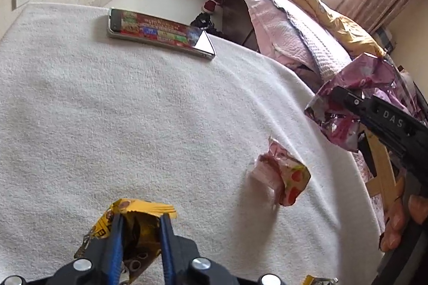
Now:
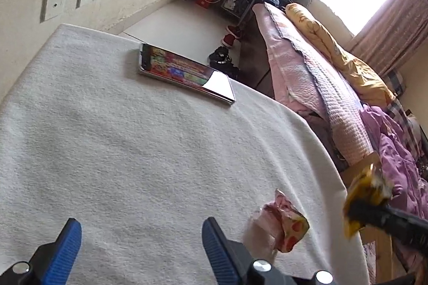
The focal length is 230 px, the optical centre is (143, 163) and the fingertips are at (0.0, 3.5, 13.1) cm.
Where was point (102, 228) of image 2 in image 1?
[80, 194]
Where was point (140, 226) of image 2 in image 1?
[122, 188]
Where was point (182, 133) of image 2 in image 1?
[160, 88]
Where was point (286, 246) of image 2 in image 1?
[288, 198]
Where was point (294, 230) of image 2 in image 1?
[295, 180]
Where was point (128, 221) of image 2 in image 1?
[107, 183]
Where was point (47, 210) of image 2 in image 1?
[21, 182]
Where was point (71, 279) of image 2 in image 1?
[52, 254]
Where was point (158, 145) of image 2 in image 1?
[134, 103]
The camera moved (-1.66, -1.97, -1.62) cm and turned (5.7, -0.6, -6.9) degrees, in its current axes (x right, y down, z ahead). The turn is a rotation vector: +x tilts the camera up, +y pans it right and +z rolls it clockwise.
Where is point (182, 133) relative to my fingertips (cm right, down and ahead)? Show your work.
In image 1: (160, 88)
Lens distortion: too large to triangulate
Depth ≈ 26.9 cm
Right of the camera = (x - centre x) × depth / focal length = (182 - 143) × 26.9 / 230 = 4.6 cm
Down from the camera = (y - centre y) × depth / focal length = (133 - 163) × 26.9 / 230 = -3.5 cm
Offset = (right, down, depth) - fingertips = (4.6, -3.5, 26.9) - (0.0, 3.5, 13.1) = (4.6, -7.0, 13.8) cm
If I closed now, would that point be between the fingertips? no
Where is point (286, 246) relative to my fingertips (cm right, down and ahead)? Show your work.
In image 1: (288, 198)
Lens distortion: too large to triangulate
Depth ≈ 21.2 cm
Right of the camera ≈ 16.3 cm
Down from the camera ≈ 9.4 cm
Offset = (right, down, depth) - fingertips = (16.3, 9.4, 21.2) - (0.0, 3.5, 13.1) = (16.3, 5.9, 8.1) cm
If I closed now, would that point be between the fingertips? no
